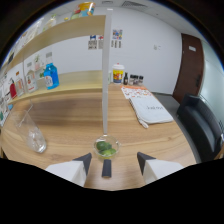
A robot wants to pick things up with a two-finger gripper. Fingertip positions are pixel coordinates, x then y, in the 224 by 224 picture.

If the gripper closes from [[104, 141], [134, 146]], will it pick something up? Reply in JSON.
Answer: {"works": false, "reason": "finger_hits_object"}

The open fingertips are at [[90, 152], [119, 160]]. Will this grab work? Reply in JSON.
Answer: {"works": true}

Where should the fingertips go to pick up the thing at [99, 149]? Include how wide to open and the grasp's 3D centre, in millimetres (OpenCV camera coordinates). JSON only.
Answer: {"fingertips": [[92, 148], [119, 158]], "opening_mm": 77, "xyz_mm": [-17, 106, 206]}

